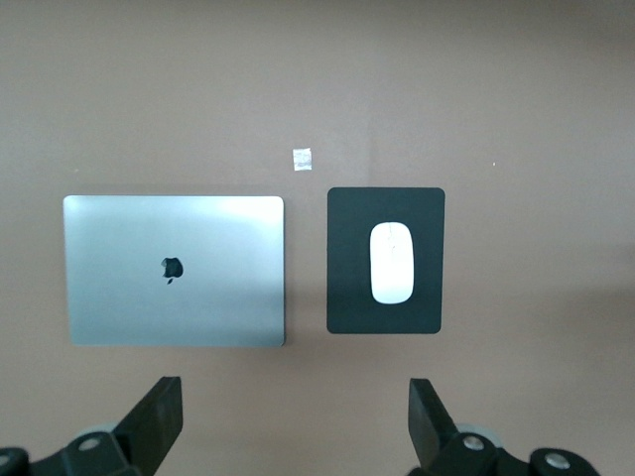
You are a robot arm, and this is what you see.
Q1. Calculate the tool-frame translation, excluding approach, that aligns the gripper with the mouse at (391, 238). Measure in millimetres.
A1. 108 to the right, then 35 up

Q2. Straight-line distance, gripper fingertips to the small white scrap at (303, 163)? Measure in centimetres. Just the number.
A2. 40.1

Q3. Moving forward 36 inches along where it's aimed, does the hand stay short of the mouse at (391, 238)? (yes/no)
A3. No

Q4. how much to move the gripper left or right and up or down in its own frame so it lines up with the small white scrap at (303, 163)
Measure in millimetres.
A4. 14 to the left, then 138 up

